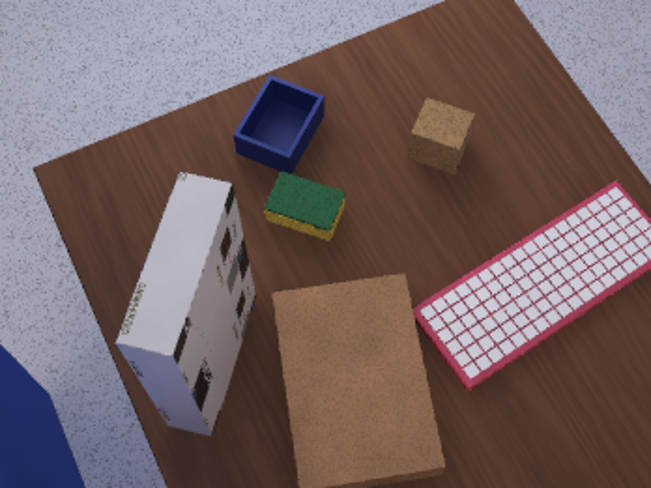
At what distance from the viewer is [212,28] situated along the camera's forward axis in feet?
8.192

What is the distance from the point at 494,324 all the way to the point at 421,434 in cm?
18.6

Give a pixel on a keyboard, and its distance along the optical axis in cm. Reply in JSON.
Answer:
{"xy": [541, 285], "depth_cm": 124.1}

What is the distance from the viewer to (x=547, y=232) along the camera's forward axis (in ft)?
4.180

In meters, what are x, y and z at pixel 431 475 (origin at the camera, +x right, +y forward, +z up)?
(0.130, 1.145, -0.284)

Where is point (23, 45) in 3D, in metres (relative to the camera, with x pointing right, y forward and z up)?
(-0.793, 2.478, 0.521)

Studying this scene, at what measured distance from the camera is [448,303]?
1.234 meters

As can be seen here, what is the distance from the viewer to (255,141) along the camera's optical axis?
130.3 centimetres

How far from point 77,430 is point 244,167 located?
0.958 metres

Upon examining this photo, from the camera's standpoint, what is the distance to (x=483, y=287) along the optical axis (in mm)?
1241

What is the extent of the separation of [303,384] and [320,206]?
9.93 inches

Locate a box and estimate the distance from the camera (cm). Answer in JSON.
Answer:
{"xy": [356, 386], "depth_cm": 115.7}

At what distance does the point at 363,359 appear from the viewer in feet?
3.842

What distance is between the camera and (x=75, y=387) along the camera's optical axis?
207.7 cm

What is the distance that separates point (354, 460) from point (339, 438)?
0.106ft

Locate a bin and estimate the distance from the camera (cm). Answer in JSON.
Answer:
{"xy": [279, 124], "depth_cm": 137.0}

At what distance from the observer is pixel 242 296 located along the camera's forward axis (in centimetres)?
116.1
